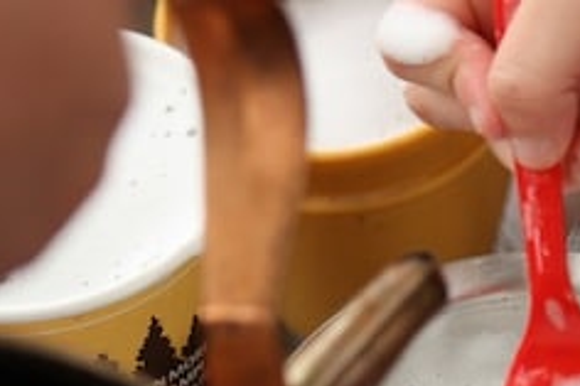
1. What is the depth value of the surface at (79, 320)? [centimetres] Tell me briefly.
About 64.1 cm from the camera.
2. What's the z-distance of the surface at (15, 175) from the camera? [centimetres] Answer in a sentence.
I'd say 46.4 cm.
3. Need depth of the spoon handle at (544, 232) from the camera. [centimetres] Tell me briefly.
62.3 cm.
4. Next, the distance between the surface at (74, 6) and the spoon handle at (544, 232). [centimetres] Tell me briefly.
Somewhere around 17.7 cm.
